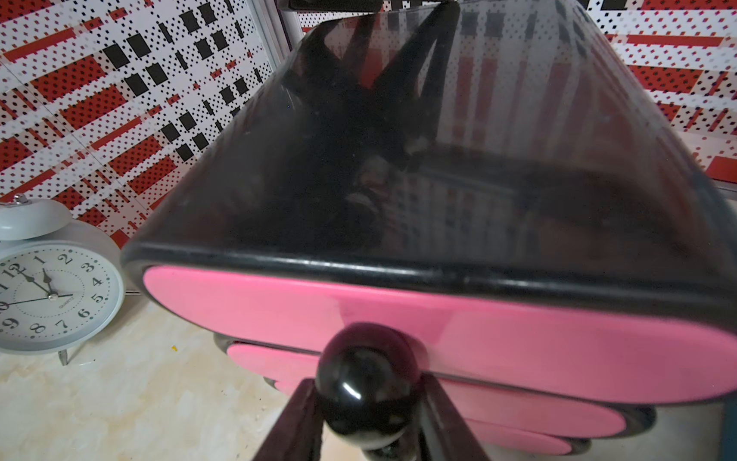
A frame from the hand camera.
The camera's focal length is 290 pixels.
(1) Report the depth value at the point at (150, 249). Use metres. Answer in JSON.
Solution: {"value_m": 0.089}
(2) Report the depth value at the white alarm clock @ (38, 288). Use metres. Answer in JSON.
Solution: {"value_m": 0.254}
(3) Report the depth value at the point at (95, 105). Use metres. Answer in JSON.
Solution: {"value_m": 0.364}
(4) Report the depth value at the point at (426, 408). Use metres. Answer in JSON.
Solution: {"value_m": 0.079}
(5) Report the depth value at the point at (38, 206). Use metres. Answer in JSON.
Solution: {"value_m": 0.243}
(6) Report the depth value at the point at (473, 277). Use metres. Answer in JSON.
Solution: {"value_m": 0.067}
